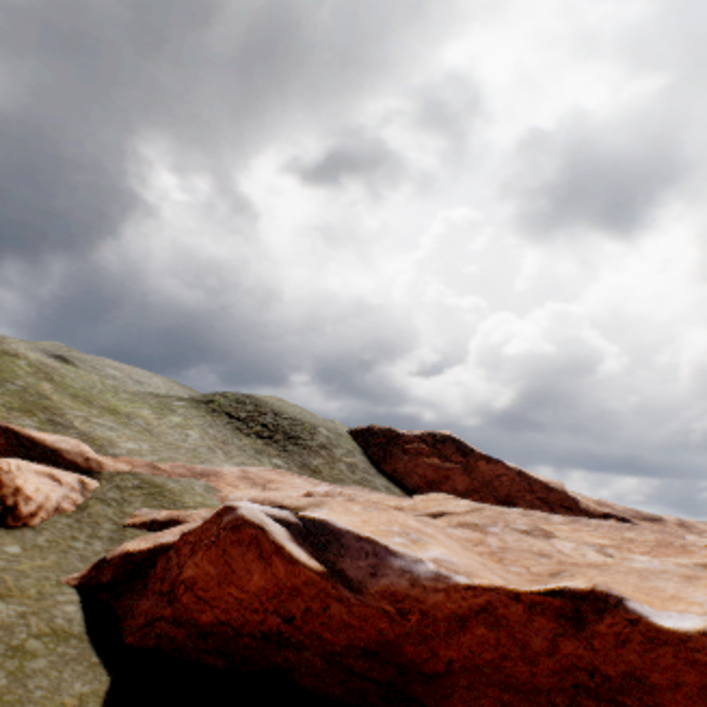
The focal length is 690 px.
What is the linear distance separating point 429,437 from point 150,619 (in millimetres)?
50062

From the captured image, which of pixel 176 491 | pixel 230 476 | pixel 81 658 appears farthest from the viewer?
pixel 230 476

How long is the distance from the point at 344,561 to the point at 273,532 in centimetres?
240

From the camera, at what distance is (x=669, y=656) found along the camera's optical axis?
1884 centimetres

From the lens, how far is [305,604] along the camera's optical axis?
20617 mm

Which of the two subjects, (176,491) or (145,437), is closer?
(176,491)

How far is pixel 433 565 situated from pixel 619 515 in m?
54.9

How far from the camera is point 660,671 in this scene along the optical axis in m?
19.0

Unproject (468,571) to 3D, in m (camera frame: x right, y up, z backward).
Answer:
(3.42, -6.84, -21.16)

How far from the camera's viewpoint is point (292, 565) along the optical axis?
20.5m

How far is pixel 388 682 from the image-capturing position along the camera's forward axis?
70.0ft

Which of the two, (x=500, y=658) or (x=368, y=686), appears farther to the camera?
(x=368, y=686)

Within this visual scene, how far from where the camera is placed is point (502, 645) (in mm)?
20086

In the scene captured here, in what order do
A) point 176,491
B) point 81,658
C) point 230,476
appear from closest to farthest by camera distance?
point 81,658, point 176,491, point 230,476

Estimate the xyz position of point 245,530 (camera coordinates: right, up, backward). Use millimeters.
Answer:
(-3381, -5557, -20583)

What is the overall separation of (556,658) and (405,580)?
4791 mm

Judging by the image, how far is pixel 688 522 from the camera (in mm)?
75118

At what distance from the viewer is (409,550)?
2145 centimetres

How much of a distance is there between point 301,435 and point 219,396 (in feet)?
35.5

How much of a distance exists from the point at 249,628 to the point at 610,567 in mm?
14840

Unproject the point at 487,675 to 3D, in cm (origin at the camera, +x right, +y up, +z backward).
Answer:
(394, -980, -2049)

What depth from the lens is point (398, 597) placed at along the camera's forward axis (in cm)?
2021

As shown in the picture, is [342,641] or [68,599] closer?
[342,641]
